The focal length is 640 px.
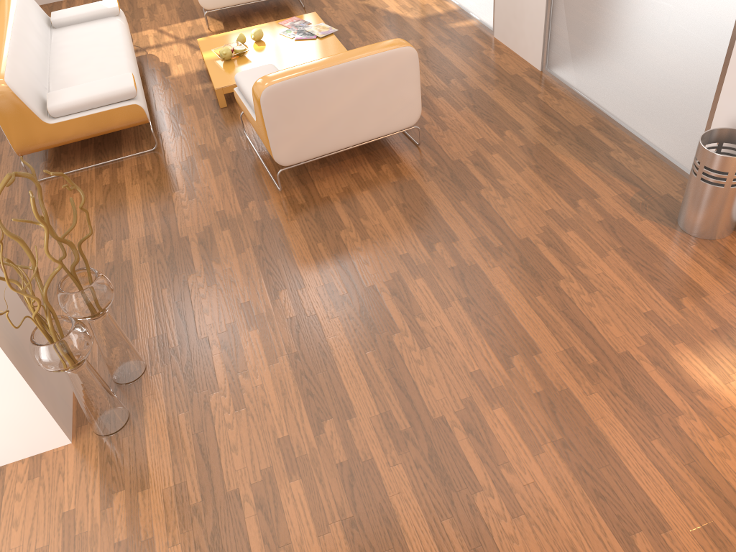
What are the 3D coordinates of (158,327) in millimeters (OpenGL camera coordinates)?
(-968, -237, -2945)

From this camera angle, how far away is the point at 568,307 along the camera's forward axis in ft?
9.06

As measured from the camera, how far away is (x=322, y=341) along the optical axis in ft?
9.09

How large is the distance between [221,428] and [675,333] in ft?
6.11

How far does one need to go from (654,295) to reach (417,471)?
4.35 ft

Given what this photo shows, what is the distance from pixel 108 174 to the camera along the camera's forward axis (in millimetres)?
4013

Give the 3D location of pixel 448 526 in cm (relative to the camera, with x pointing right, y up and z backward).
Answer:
(27, -83, -210)

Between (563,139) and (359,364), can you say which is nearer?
(359,364)

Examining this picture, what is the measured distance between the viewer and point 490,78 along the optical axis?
4.42 metres

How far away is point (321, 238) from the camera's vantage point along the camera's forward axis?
3305 millimetres

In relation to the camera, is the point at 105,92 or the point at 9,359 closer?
the point at 9,359

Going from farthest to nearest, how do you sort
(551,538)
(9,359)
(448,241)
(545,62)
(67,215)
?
(545,62)
(67,215)
(448,241)
(9,359)
(551,538)

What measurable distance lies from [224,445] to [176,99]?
3.12 meters

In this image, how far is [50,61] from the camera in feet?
14.9

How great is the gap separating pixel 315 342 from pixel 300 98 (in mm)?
1337

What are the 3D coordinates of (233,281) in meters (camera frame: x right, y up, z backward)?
(-0.66, -0.03, -3.13)

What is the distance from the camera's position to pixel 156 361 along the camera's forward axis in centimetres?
279

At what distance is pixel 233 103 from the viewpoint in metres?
4.56

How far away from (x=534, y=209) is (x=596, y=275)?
56 centimetres

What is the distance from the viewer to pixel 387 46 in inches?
133

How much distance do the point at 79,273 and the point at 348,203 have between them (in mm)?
1497

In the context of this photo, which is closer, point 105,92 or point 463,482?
point 463,482

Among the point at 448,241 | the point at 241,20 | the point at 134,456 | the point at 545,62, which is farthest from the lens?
the point at 241,20
